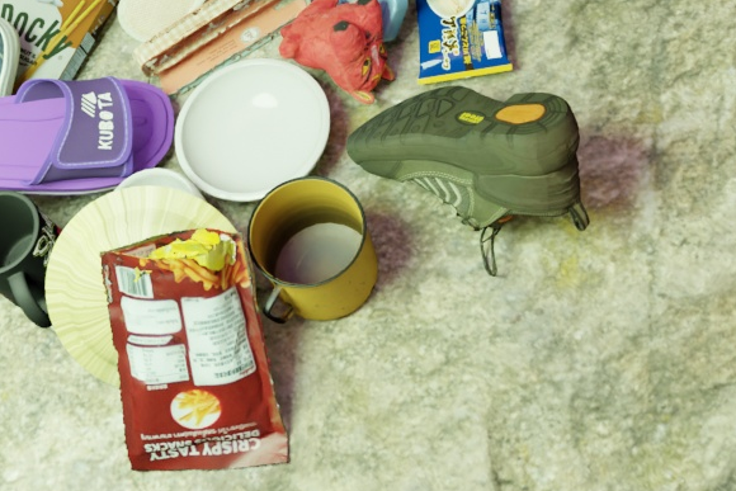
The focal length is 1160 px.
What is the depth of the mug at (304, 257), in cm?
100.0
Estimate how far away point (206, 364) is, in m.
0.926
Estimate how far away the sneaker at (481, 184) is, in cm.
100.5
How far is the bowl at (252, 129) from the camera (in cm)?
110.1
